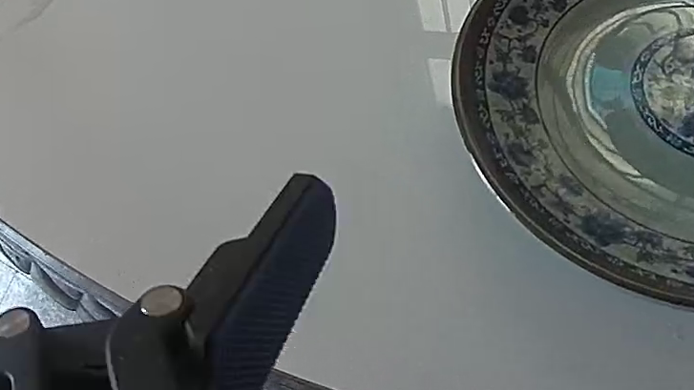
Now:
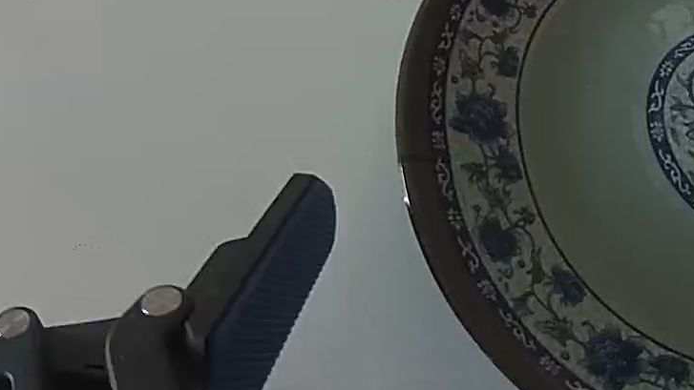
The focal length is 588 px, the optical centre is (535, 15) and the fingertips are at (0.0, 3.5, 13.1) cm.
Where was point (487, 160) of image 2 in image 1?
[514, 110]
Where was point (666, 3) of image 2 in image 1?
[646, 15]
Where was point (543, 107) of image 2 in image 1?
[555, 83]
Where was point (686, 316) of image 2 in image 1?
[660, 210]
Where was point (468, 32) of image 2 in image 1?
[500, 34]
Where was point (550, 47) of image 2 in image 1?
[559, 46]
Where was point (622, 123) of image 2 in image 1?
[613, 91]
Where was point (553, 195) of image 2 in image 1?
[560, 133]
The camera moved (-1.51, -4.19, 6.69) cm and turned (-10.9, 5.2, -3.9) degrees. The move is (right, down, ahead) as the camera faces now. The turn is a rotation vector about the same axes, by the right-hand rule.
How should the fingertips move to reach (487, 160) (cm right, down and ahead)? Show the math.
In image 1: (514, 110)
Lens distortion: small
With the camera's turn undone = (514, 110) rotated by (10.9, -5.2, 3.9) degrees = (458, -6)
Disparity in y = -6 - 160 = -166 px
Pixels from centre = -6 - 15 = -21 px
Depth = (focal length × move down - pixels from centre × move ahead) / disparity = (588 × (-4.19) - (-21) × 6.69) / (-166) = (-2463.72 - (-140.49)) / (-166) = -2323.23 / (-166) = 14.0 cm
Right of the camera ≈ -1.2 cm
Down from the camera ≈ 3.6 cm
From the fingertips = (right, down, depth) - fingertips = (-1.2, 3.6, 14.0) - (0.0, 3.5, 13.1) = (-1.2, 0.1, 0.9) cm
Between the fingers? maybe
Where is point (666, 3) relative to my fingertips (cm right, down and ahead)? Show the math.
In image 1: (646, 15)
Lens distortion: small
With the camera's turn undone = (646, 15) rotated by (10.9, -5.2, 3.9) degrees = (596, -92)
Disparity in y = -92 - 3 = -95 px
Pixels from centre = -92 - 15 = -107 px
Depth = (focal length × move down - pixels from centre × move ahead) / disparity = (588 × (-4.19) - (-107) × 6.69) / (-95) = (-2463.72 - (-715.83)) / (-95) = -1747.89 / (-95) = 18.4 cm
Right of the camera = (x - centre x) × depth / focal length = (666 - 535) × 18.4 / 588 = 4.1 cm
Down from the camera = (y - centre y) × depth / focal length = (3 - 15) × 18.4 / 588 = -0.4 cm
From the fingertips = (right, down, depth) - fingertips = (4.1, -0.4, 18.4) - (0.0, 3.5, 13.1) = (4.1, -3.9, 5.3) cm
Between the fingers? no
